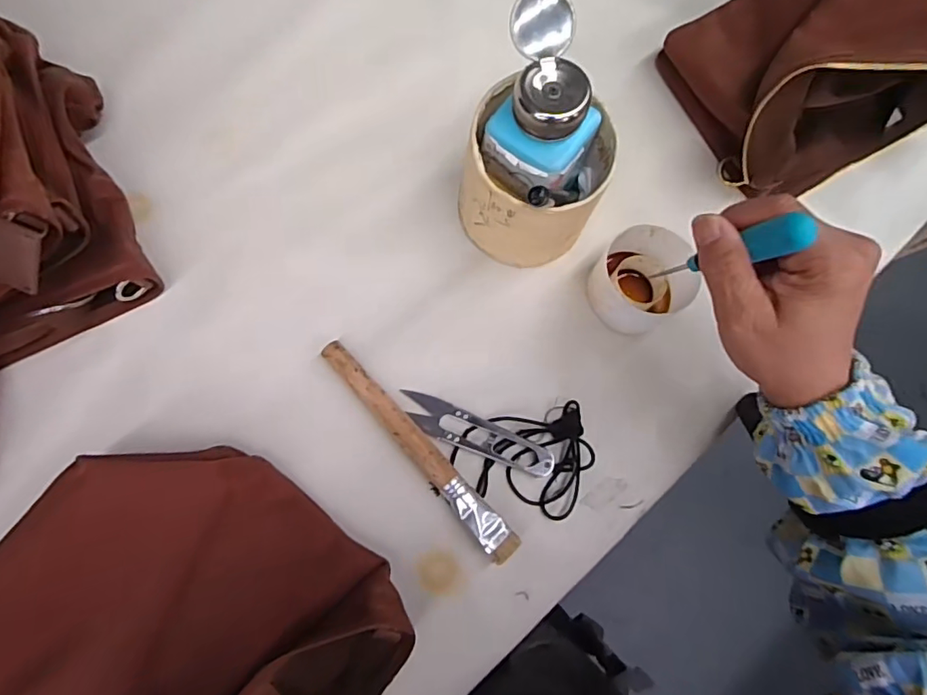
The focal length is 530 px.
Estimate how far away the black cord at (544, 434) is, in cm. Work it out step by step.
Opposite edges: (560, 405), (559, 521)
Actual size parallel to the image plane ≈ 7.2 cm
Apparent size = √((560 − 559)² + (521 − 405)²) = 116 px
Depth = focal length × actual size / apparent size = 530 × 7.2 / 116 = 32.9 cm
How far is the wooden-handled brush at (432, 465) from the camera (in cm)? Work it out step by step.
Opposite edges: (323, 349), (510, 555)
Actual size parallel to the image plane ≈ 16.8 cm
Apparent size = √((510 − 323)² + (555 − 349)²) = 278 px
Depth = focal length × actual size / apparent size = 530 × 16.8 / 278 = 32.0 cm
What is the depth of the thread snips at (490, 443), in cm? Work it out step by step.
Opposite edges: (401, 393), (555, 459)
Actual size parallel to the image plane ≈ 10.4 cm
Apparent size = √((555 − 401)² + (459 − 393)²) = 168 px
Depth = focal length × actual size / apparent size = 530 × 10.4 / 168 = 32.8 cm
